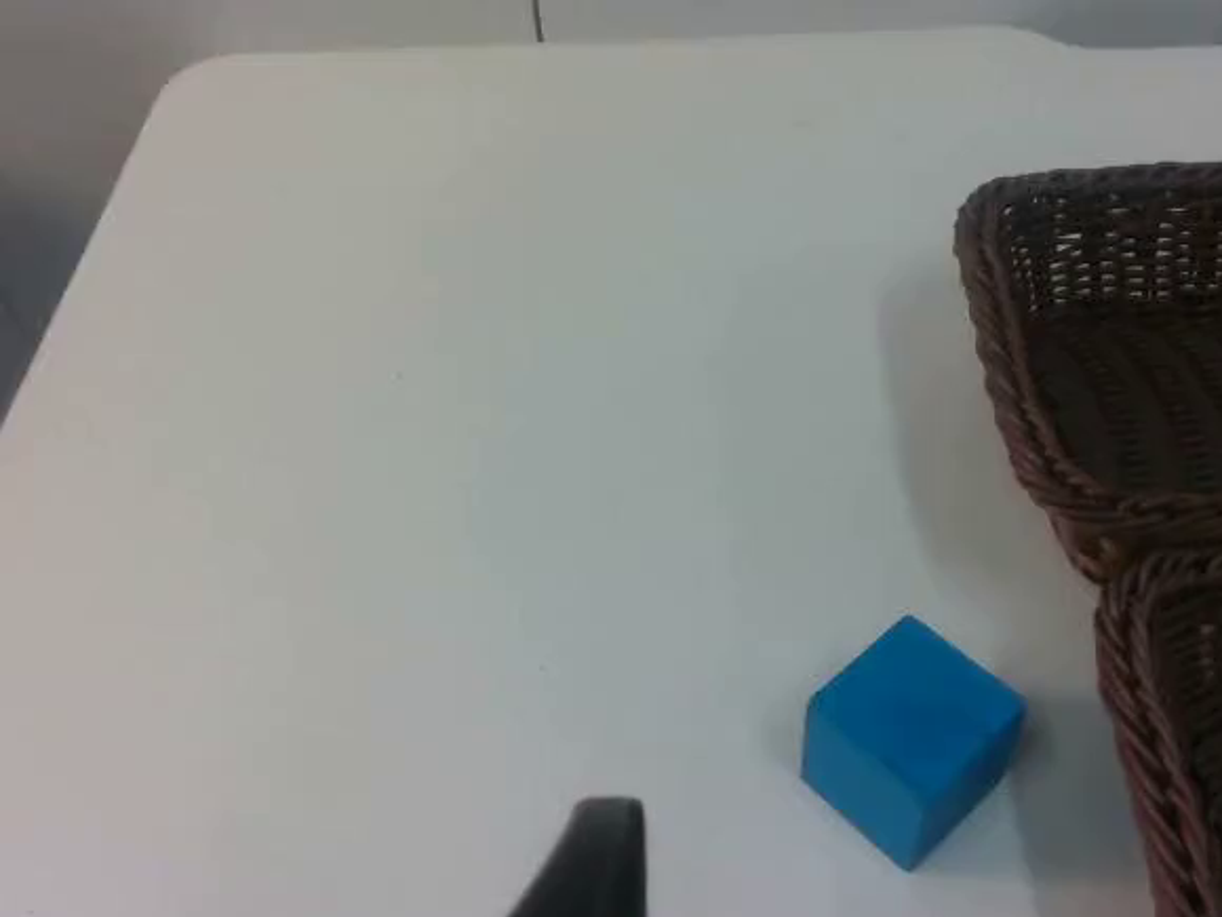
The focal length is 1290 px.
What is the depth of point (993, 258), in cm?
50.0
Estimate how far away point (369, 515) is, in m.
0.52
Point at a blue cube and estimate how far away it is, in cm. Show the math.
Pixel: (911, 734)
Opposite edges: (839, 811), (975, 662)
Span in the image = sqrt((975 - 839)**2 + (811 - 662)**2) = 202 px
Physical span ~ 6.7 cm
Depth = focal length * physical span / span in the image = 1290 * 6.7 / 202 = 42.8 cm
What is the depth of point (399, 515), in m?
0.52
